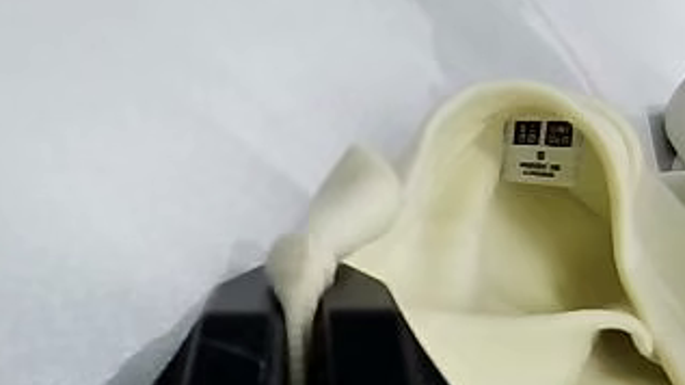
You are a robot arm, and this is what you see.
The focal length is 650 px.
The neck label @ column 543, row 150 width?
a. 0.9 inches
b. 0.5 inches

b.

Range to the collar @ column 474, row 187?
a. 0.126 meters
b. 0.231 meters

a.

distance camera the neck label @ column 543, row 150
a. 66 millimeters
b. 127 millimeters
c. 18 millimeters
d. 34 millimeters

b.

